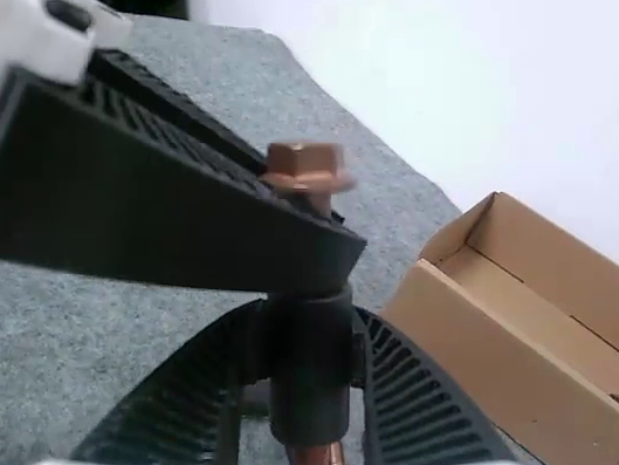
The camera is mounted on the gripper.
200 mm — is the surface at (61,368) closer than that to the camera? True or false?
False.

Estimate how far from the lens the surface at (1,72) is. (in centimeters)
6.1 cm.

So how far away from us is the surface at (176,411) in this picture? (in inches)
3.5 in.

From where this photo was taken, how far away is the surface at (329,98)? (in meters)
0.682 m.

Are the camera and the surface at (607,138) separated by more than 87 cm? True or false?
False.

